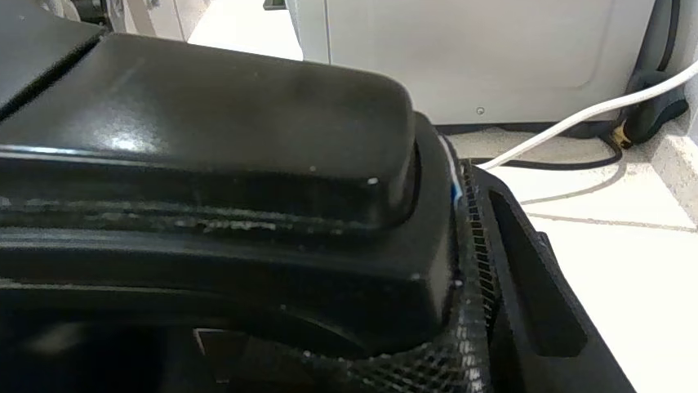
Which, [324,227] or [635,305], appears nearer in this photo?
[324,227]

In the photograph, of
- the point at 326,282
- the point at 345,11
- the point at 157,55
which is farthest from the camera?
the point at 345,11

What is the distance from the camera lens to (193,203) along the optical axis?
6.1 cm

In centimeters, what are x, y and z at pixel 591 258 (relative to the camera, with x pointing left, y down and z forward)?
(-21.6, 5.5, 45.6)

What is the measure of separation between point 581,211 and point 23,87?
50.9cm

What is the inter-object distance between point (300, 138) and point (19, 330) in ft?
0.13

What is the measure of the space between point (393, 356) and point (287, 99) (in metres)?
0.04

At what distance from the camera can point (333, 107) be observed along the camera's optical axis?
76 millimetres

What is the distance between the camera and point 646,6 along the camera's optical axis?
51.5cm

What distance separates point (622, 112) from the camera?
550mm

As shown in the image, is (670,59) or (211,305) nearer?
(211,305)

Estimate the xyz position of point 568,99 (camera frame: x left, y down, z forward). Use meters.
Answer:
(-0.238, -0.105, 0.561)

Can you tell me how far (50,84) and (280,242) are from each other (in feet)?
0.13

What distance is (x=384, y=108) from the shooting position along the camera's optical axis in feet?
0.26

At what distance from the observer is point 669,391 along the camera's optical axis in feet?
1.16

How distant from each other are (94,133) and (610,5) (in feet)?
1.86

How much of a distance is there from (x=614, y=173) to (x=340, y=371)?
21.56 inches

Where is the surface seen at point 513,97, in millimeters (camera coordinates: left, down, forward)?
(-177, -107, 562)

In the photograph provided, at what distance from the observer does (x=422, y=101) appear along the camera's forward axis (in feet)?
1.85

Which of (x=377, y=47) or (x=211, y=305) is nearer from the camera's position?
(x=211, y=305)

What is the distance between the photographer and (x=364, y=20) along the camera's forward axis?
510 mm

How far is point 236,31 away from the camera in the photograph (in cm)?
90.5

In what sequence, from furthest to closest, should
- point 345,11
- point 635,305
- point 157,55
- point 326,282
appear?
point 345,11, point 635,305, point 157,55, point 326,282
